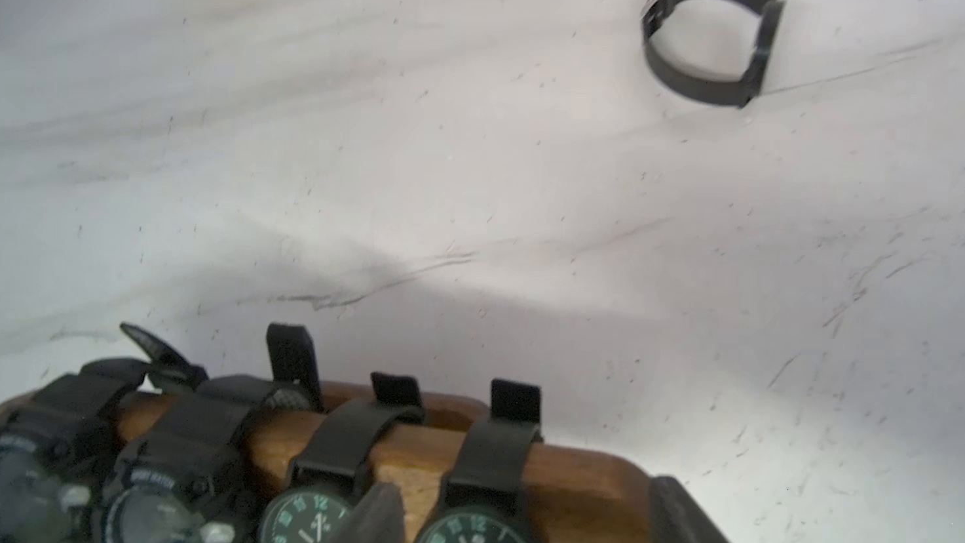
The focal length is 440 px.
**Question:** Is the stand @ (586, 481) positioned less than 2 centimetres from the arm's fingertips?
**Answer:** Nope.

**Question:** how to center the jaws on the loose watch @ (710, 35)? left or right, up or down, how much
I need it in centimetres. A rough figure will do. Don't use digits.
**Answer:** Right: ten centimetres and up: eight centimetres.

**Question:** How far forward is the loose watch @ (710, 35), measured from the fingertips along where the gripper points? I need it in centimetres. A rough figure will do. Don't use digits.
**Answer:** Twenty centimetres.

